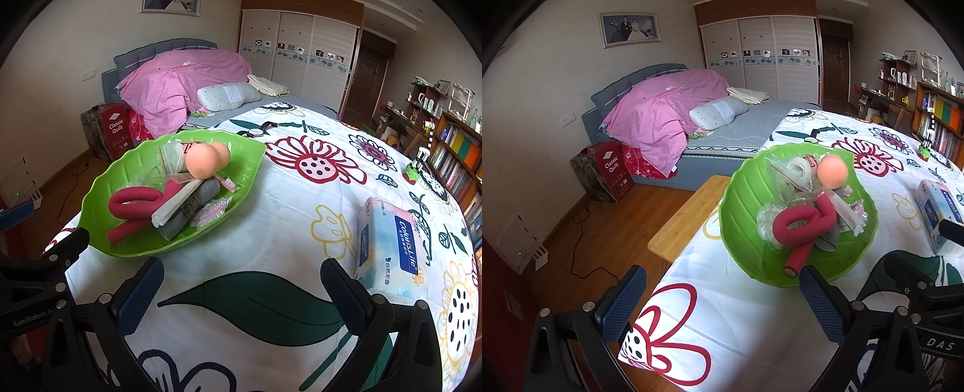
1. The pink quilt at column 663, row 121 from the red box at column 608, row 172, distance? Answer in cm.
67.0
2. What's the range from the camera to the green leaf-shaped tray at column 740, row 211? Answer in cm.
21.2
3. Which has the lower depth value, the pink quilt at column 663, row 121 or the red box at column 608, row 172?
pink quilt
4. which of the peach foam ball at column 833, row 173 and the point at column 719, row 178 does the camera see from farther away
point at column 719, row 178
